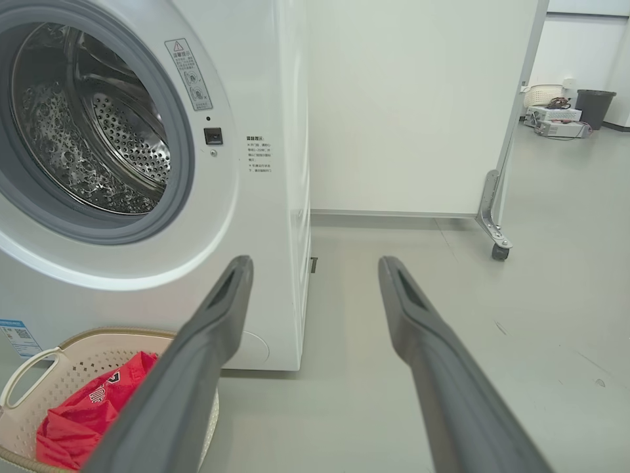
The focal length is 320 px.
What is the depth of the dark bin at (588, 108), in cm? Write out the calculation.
Real span ~ 24.3 cm
Edges: (575, 106), (606, 111)
Apparent span = sqrt((606 - 575)**2 + (111 - 106)**2) = 31 px
Distance from the camera = focal length * real span / apparent span = 320 * 24.3 / 31 = 250.8 cm
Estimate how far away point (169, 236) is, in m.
0.49
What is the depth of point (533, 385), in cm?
59.7
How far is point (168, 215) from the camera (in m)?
0.47
